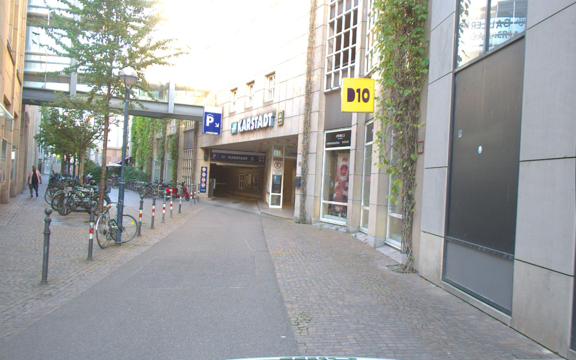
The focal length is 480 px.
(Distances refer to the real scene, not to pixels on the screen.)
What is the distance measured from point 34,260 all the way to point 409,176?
22.6 ft

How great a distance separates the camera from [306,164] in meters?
18.1

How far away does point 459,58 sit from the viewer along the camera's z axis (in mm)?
7205

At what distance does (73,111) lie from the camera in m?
23.0

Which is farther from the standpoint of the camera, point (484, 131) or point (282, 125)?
point (282, 125)

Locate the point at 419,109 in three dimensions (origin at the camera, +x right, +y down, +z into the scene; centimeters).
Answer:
(234, -117, 890)

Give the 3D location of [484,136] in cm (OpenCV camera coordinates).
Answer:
(248, -50, 624)

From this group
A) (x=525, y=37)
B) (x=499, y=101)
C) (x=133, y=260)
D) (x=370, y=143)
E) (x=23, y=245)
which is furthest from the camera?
(x=370, y=143)

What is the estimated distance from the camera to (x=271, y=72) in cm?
2171

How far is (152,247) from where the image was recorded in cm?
1143

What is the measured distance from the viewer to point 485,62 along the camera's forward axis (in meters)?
6.39

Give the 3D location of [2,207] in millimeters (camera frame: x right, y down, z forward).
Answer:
(-10902, 1102, 18188)

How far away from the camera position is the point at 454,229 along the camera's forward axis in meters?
7.09

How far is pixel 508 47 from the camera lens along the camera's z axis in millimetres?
5768

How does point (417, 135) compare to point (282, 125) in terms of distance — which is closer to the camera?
point (417, 135)

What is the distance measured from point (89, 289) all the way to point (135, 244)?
15.5 feet

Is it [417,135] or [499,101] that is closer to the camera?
[499,101]

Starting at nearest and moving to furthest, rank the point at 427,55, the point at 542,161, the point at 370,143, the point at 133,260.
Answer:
the point at 542,161 < the point at 427,55 < the point at 133,260 < the point at 370,143

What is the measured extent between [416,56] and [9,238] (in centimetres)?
954

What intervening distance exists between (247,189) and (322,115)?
67.0 ft

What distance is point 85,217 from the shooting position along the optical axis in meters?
17.0

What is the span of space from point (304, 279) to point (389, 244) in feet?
14.6

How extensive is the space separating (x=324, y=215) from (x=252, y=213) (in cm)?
494
